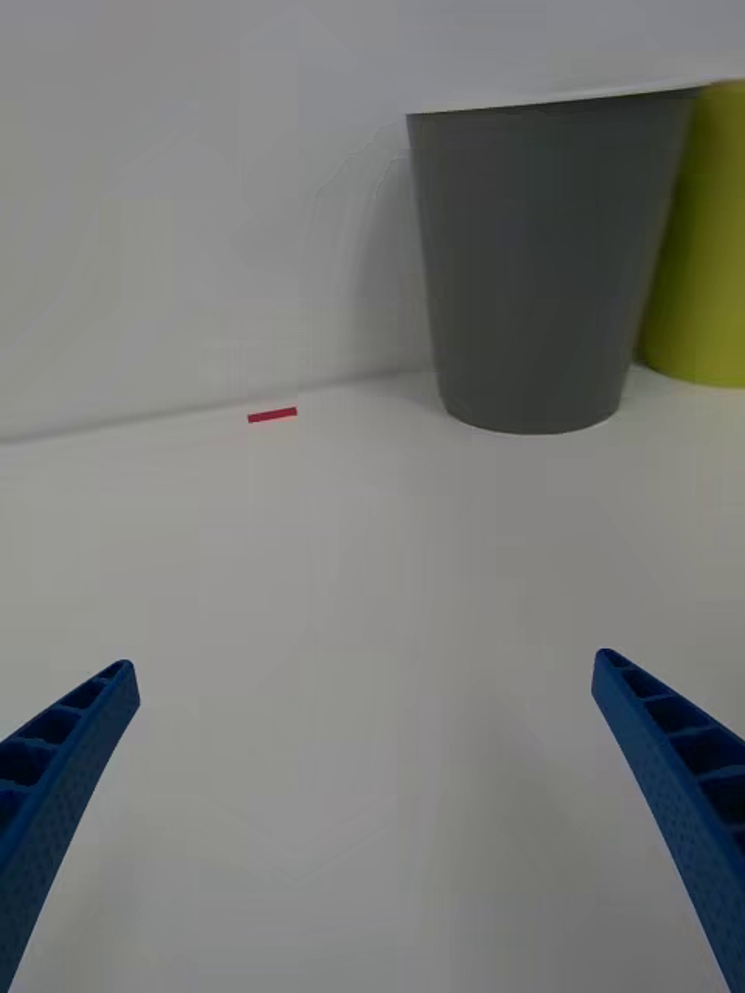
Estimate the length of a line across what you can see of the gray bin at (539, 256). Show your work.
Real size ~ 22.4 cm
Edges: (551, 104), (581, 427)
Size in pixels = sqrt((581 - 551)**2 + (427 - 104)**2) = 324 px
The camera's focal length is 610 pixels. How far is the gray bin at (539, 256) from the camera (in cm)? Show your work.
Depth = focal length * real size / size in pixels = 610 * 22.4 / 324 = 42.2 cm
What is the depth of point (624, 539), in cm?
36.0
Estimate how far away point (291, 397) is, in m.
0.587
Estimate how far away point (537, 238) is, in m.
0.397
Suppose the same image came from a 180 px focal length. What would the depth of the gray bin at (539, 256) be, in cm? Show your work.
Depth = focal length * real size / size in pixels = 180 * 22.4 / 324 = 12.4 cm
